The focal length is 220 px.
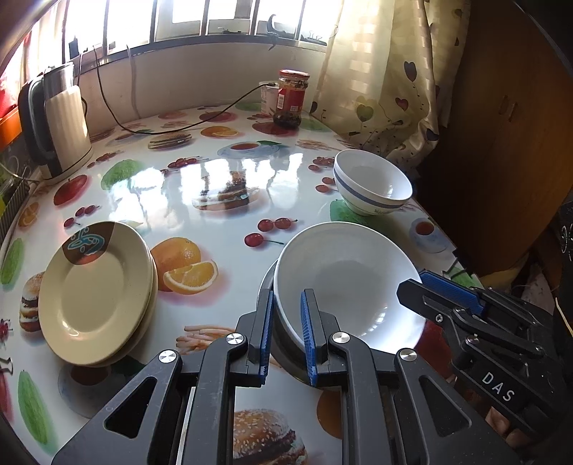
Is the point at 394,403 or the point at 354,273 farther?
the point at 354,273

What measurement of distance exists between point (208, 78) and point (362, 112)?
433 millimetres

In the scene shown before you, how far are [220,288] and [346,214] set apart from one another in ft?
0.609

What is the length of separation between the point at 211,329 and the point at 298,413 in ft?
0.326

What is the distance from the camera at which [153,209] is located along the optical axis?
0.241 m

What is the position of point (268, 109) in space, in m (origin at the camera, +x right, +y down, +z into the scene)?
(-0.040, -0.324, 0.478)

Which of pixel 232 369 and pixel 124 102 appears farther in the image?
pixel 124 102

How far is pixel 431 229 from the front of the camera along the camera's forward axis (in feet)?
0.966

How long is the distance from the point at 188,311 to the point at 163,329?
0.029 metres

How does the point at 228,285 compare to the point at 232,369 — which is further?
the point at 228,285

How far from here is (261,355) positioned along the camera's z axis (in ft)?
0.239

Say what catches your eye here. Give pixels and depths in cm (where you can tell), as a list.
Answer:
- large white bowl [349, 283]: 16.2 cm
- blue band [365, 198]
- red-lidded jar [292, 98]: 39.6 cm
- kettle [59, 122]

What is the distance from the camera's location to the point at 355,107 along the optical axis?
50.1cm

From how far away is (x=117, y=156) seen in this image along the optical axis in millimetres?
313

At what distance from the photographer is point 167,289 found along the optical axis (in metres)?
0.181

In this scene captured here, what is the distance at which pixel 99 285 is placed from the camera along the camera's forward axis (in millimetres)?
145

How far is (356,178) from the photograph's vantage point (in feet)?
0.938

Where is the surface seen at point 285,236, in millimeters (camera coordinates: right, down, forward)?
(0, -4, 243)
